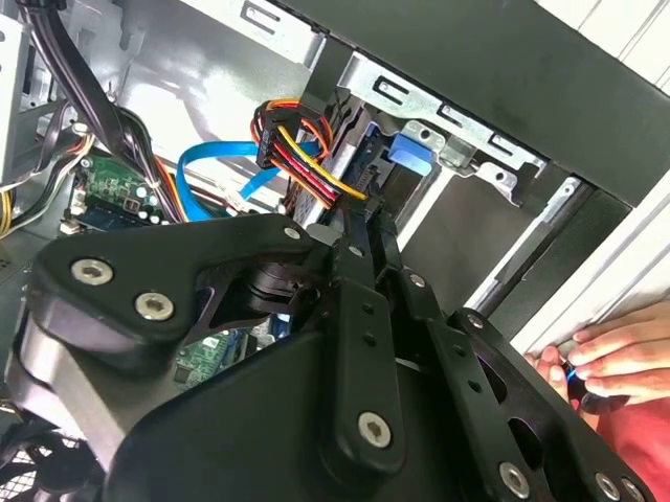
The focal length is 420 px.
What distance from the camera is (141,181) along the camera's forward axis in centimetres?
31.2

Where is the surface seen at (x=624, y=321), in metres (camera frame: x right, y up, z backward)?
(0.286, -0.072, -0.402)

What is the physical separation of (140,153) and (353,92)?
0.155 meters

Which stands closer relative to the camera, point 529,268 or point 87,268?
point 87,268

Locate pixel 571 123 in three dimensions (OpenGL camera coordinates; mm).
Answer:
(82, 43, -141)

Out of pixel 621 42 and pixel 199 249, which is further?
pixel 621 42

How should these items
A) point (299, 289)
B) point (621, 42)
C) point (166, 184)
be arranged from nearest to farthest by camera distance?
point (299, 289) → point (166, 184) → point (621, 42)

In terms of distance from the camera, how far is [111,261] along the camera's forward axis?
7.6 cm

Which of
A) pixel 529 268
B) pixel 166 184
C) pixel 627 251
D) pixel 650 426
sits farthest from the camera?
pixel 650 426

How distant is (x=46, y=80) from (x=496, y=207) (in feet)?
0.985

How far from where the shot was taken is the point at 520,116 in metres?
0.139

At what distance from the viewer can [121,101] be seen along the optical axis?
298 millimetres

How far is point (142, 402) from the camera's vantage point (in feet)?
0.222

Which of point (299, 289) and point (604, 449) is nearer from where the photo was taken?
point (604, 449)

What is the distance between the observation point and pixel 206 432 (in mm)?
61

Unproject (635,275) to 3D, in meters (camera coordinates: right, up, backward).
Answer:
(0.288, -0.026, -0.390)

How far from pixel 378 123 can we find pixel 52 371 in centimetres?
13.4

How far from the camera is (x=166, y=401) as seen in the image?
6.5 cm

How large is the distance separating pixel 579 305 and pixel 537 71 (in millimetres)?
346

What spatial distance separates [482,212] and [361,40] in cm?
14.0

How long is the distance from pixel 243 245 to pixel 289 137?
0.078m

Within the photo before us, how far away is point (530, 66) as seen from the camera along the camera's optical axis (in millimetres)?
132

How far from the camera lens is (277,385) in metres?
0.074
